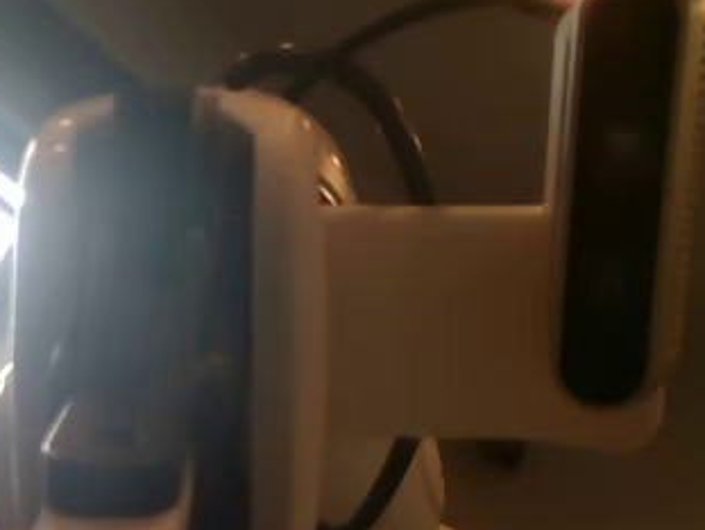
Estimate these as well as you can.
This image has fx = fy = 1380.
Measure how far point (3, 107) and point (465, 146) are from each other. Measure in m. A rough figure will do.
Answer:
roughly 1.0 m
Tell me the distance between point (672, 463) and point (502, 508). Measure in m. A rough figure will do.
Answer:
Straight line: 0.5 m.
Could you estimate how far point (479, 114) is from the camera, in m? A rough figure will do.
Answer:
Close to 2.6 m.
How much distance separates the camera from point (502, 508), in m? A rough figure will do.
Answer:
Maybe 3.5 m.
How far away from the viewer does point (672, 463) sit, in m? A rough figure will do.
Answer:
3.2 m, roughly.
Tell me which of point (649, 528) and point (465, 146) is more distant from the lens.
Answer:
Point (649, 528) lies farther out.
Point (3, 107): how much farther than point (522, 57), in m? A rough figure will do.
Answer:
Approximately 0.5 m.
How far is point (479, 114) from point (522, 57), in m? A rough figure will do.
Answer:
It comes to 0.2 m.
